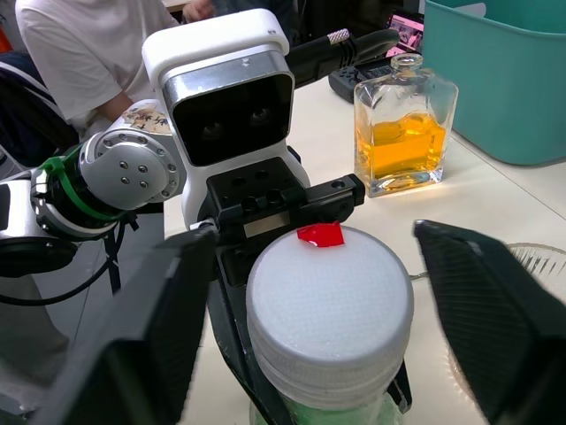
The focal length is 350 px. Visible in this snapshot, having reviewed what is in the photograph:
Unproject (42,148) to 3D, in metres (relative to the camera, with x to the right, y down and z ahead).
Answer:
(-0.642, -0.164, 0.920)

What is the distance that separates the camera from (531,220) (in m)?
0.342

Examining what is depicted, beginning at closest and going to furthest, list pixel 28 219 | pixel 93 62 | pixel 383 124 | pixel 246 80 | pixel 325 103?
pixel 246 80, pixel 28 219, pixel 383 124, pixel 325 103, pixel 93 62

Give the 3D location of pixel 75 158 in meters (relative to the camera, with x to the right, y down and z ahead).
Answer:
(-0.141, -0.035, 0.236)

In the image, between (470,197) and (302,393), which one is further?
(470,197)

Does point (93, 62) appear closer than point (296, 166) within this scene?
No

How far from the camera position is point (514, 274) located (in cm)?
6.7

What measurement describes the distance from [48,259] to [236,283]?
0.206m

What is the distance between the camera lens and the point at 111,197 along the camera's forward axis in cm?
23.2

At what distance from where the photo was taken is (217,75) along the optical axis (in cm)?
10.8

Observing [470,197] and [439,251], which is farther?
[470,197]

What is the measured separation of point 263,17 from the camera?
0.118 m

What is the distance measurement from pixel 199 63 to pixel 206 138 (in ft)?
0.083

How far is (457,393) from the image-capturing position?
0.769 feet

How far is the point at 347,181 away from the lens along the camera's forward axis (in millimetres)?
143

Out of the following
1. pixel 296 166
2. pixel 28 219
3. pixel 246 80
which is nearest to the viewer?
pixel 246 80

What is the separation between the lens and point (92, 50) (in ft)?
2.709

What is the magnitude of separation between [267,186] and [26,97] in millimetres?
1002

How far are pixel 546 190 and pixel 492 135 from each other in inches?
3.34

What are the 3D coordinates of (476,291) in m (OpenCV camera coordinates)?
(0.041, 0.017, 0.072)

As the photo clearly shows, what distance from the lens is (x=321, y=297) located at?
0.284ft

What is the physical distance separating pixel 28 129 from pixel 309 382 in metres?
1.084

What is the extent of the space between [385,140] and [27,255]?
0.326 metres
